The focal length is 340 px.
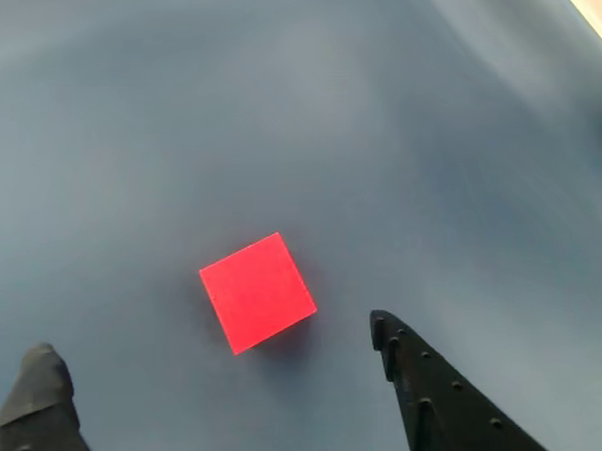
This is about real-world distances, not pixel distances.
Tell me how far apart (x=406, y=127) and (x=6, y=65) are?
27.8 centimetres

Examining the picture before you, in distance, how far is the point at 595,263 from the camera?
19.6 centimetres

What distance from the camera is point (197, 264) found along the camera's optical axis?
0.20m

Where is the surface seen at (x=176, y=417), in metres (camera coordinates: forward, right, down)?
(0.184, -0.065, 0.100)

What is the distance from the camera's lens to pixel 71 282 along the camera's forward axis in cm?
20.2

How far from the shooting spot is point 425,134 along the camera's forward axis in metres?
0.22

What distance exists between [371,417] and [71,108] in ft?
0.87

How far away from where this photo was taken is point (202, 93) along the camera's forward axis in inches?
8.99

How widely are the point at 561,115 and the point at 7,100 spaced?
370 millimetres

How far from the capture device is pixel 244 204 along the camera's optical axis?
0.21 metres

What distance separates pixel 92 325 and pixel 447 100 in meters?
0.26

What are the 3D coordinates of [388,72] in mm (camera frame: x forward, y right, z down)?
(228, 60, -104)

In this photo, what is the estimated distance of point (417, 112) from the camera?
221mm

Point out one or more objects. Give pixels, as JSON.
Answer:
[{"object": "red cube", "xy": [259, 289]}]

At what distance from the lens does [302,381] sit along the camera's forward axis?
18.6 cm
